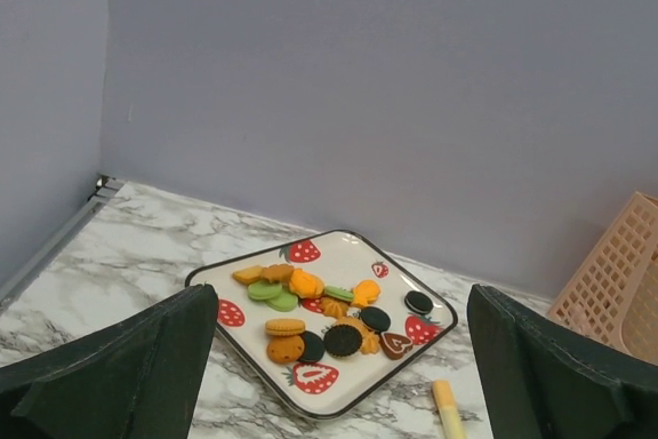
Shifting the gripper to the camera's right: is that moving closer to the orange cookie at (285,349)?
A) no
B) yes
A
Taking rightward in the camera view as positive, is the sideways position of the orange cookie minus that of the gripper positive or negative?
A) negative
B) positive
A
